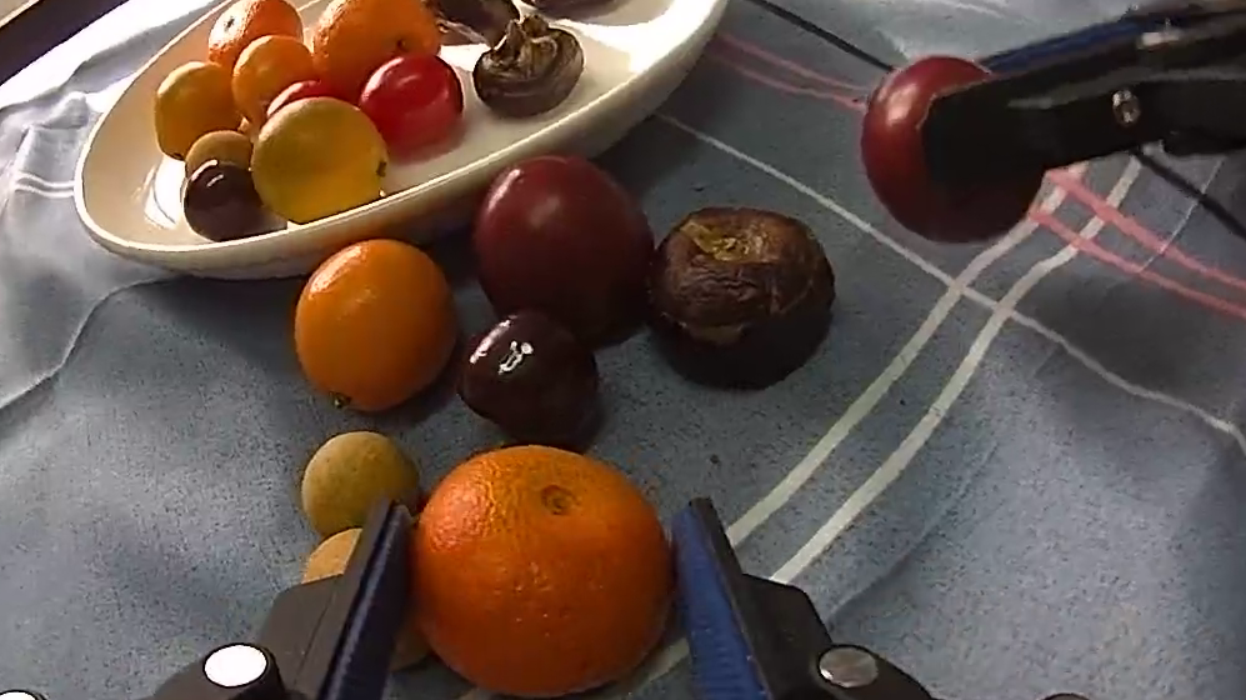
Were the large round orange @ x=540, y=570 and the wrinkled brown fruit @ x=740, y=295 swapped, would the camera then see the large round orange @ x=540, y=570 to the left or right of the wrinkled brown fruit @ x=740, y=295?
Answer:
Right.
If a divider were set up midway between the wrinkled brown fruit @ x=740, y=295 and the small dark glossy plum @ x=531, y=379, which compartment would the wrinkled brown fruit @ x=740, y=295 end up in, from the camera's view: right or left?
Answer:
Right.
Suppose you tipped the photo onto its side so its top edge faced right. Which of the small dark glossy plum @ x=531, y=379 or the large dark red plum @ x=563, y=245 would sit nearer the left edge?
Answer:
The small dark glossy plum.
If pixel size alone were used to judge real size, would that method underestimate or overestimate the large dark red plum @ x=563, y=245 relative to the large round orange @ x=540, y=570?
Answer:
Underestimate.
